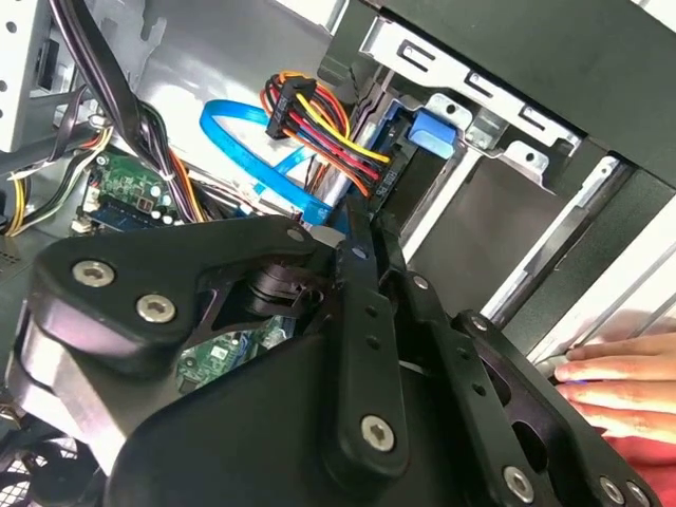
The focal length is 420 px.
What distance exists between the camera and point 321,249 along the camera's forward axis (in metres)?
0.120

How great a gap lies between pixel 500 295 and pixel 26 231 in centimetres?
35.5

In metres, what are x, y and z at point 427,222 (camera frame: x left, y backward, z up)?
(-0.038, -0.174, 0.012)

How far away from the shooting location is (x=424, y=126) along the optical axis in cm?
15.5

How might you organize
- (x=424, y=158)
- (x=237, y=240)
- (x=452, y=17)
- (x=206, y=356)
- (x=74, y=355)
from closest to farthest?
1. (x=74, y=355)
2. (x=237, y=240)
3. (x=452, y=17)
4. (x=424, y=158)
5. (x=206, y=356)

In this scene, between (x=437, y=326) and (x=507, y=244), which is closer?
(x=437, y=326)

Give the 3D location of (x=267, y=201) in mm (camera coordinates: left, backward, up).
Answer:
(44, -273, 33)

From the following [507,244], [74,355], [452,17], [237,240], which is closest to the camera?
[74,355]

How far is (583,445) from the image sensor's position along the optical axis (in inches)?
3.39

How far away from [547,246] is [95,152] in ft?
0.949

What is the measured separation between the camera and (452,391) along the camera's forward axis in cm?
8.1

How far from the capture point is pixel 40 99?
213mm

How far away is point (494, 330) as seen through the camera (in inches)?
4.73

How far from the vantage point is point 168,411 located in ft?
0.197

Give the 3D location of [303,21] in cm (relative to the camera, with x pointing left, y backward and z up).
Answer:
(2.2, -28.0, 15.5)

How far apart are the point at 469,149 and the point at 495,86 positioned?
2.8 centimetres

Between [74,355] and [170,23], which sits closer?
[74,355]

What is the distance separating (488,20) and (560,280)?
0.099m

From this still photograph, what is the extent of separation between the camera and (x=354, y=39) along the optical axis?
132mm

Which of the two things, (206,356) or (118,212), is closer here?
(118,212)

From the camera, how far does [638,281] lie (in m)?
0.366

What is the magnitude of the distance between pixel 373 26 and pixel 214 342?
31.4 cm
